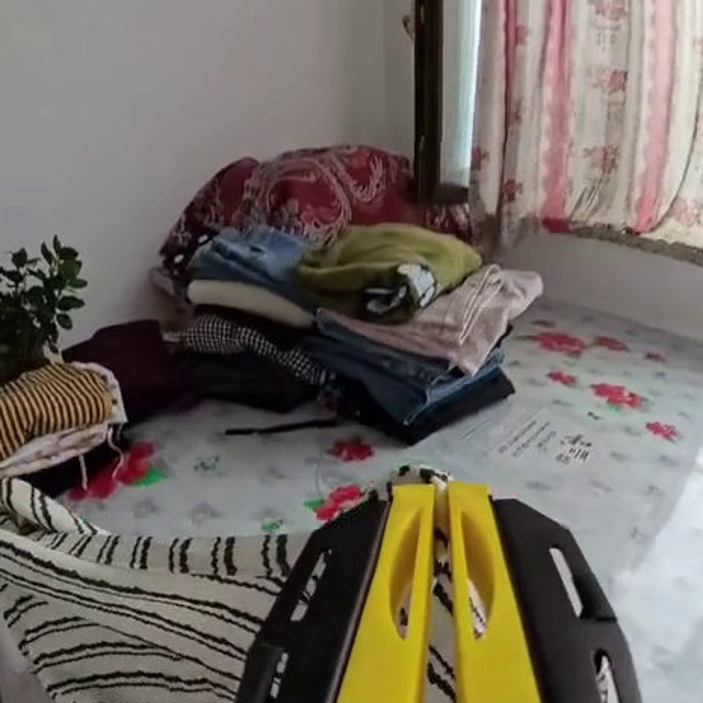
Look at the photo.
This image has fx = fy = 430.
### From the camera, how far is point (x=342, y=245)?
About 3.6 ft.

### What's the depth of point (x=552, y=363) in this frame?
About 4.8 ft.

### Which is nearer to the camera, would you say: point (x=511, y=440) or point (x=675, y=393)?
Point (x=511, y=440).

